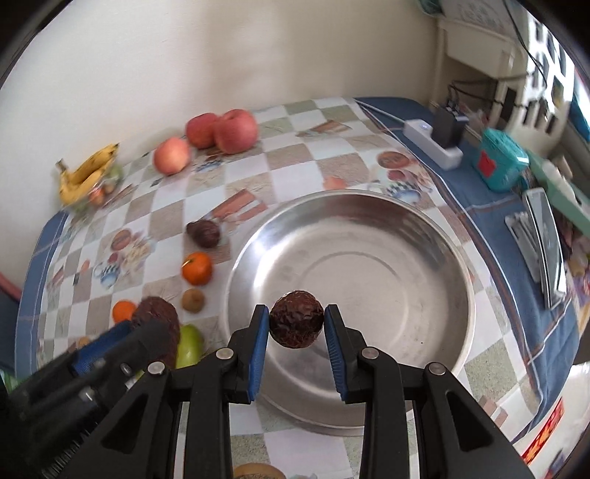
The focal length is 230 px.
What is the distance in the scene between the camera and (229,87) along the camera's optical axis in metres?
0.374

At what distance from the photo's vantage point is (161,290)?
0.777 ft

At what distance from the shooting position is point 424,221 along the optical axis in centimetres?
20.4

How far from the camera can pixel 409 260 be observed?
216 millimetres

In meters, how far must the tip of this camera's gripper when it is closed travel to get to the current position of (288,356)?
0.080

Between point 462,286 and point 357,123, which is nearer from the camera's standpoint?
point 462,286

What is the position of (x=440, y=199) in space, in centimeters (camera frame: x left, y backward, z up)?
(-19.6, -25.1, 7.2)

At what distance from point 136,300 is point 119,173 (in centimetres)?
35.5

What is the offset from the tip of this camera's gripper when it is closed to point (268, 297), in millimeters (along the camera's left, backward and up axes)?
(26, -88, -6)

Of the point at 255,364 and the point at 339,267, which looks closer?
the point at 255,364

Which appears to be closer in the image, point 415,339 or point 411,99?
point 415,339

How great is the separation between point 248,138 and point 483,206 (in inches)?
14.80

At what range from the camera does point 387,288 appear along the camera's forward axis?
0.207 m

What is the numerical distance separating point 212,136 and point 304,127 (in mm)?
172

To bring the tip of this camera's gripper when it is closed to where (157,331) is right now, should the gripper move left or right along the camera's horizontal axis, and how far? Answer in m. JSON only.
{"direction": "left", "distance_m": 0.075}

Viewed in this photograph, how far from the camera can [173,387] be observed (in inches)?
2.45

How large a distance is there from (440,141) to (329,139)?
0.185 m

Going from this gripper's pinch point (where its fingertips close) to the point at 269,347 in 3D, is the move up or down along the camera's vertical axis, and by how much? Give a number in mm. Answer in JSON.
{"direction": "down", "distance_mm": 49}

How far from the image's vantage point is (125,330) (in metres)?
0.116

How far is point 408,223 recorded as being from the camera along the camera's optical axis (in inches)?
8.55

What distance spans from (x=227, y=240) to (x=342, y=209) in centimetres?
13.6

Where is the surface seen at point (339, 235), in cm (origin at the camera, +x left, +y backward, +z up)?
(-5.0, -24.2, 2.0)

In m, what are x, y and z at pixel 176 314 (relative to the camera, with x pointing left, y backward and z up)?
(0.078, -0.132, -0.040)

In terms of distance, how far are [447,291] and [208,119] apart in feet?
1.472

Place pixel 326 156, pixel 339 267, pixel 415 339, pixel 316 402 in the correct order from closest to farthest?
pixel 316 402 → pixel 415 339 → pixel 339 267 → pixel 326 156

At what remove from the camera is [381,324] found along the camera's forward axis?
7.49 inches

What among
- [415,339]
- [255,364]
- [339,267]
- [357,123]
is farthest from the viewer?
[357,123]
